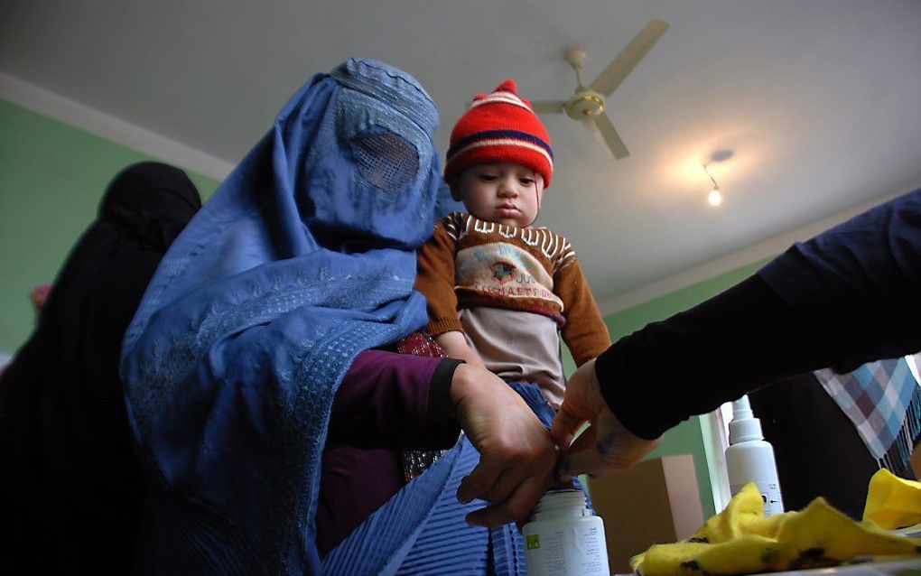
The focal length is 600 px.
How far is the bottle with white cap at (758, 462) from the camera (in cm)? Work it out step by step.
Edge pixels: (745, 396), (766, 514)
Actual size ≈ 19.2 cm
Apparent size = √((766 - 745)² + (514 - 396)²) = 120 px
Distance = focal length × actual size / apparent size = 600 × 19.2 / 120 = 96.0 cm
